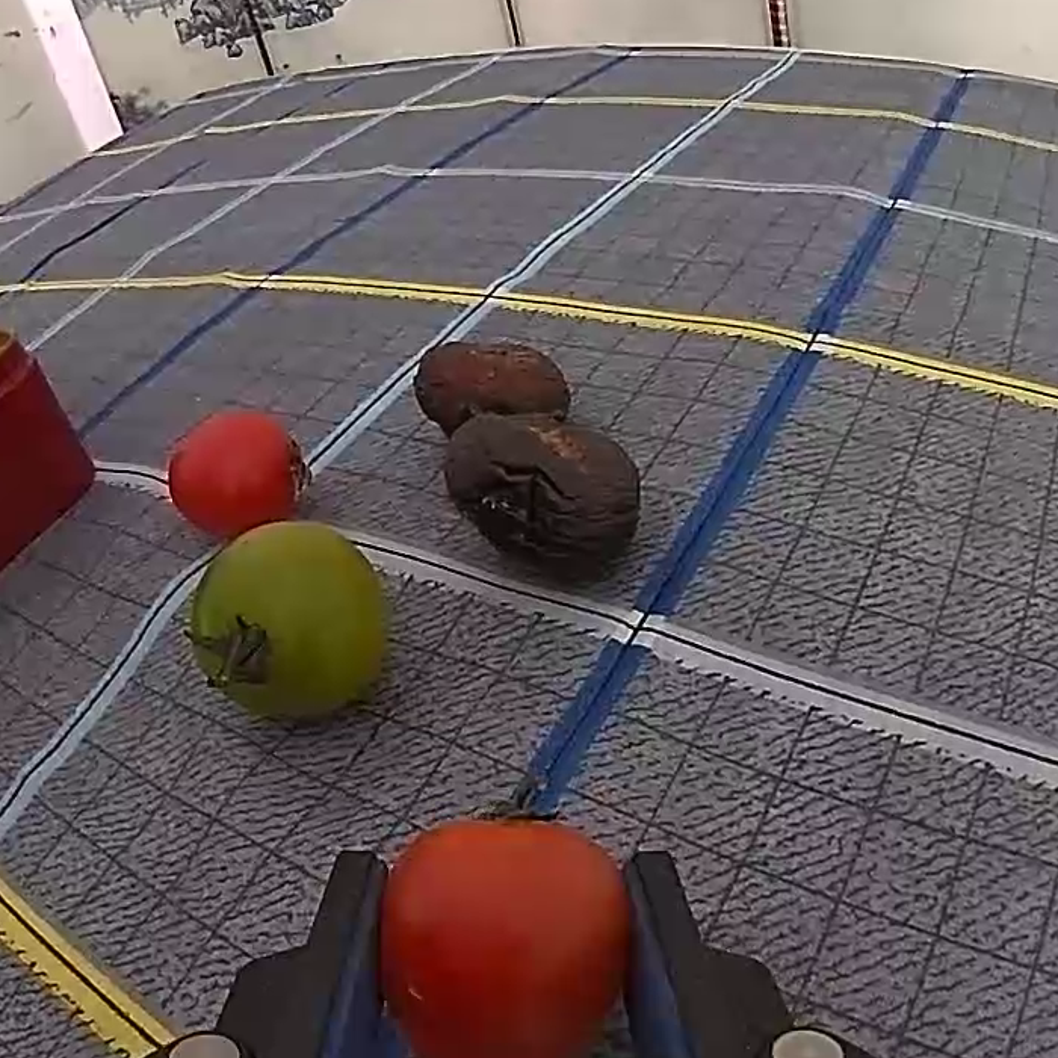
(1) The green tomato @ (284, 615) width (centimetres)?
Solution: About 3.6 cm.
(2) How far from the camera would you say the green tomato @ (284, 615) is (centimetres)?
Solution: It's roughly 15.5 cm from the lens.
